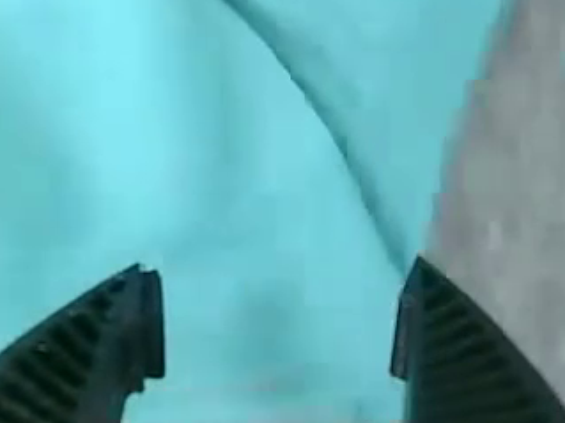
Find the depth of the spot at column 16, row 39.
around 16.7 centimeters
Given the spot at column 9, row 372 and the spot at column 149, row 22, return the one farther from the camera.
the spot at column 149, row 22
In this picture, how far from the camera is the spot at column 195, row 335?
around 20.1 centimeters
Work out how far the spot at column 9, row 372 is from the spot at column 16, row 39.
around 8.9 centimeters
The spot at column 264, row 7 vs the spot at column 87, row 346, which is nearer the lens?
the spot at column 87, row 346
